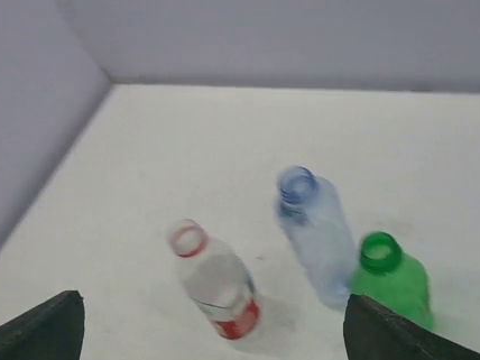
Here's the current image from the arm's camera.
The blue bottle at (311, 217) left or right of gripper? -> right
With the green bottle at (389, 278) as the goal, is the required motion of the blue bottle at (311, 217) to the left or to the right in the image? -> right
If someone slid the green bottle at (389, 278) over to the blue bottle at (311, 217), would it travel up or down in the frame? -> up
